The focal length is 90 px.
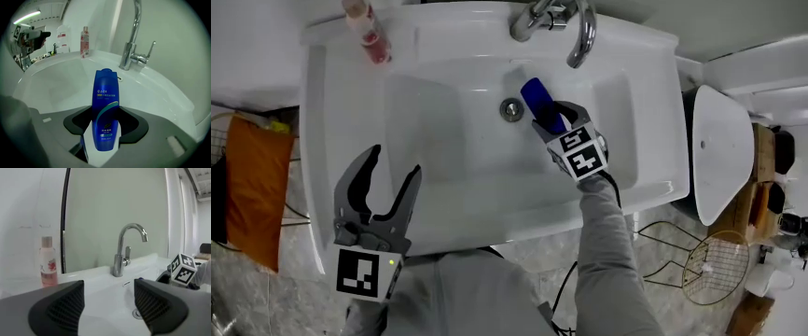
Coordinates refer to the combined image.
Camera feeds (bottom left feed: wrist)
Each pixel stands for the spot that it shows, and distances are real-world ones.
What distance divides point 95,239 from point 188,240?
243.9cm

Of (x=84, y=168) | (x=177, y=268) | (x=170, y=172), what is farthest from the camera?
(x=170, y=172)

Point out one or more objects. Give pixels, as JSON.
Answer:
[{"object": "pink-capped clear bottle", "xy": [48, 262]}]

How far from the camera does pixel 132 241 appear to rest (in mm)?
769

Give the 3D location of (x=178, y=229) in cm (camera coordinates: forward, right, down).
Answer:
(115.9, 111.9, -31.9)

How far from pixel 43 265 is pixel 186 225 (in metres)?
2.713

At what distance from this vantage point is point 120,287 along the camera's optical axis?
408 millimetres

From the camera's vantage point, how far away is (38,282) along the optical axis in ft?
0.977

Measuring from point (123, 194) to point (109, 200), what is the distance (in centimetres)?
16.0

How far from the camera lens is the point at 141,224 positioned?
801mm

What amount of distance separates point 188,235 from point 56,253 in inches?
105.18

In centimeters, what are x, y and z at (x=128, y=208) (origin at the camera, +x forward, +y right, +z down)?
(69.0, 19.4, -36.0)

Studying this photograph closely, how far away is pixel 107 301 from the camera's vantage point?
0.367 meters

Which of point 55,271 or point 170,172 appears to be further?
point 170,172

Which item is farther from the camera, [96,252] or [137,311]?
[96,252]

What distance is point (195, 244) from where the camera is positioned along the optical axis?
6.840ft

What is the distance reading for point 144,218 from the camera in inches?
32.39

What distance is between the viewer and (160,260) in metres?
0.712
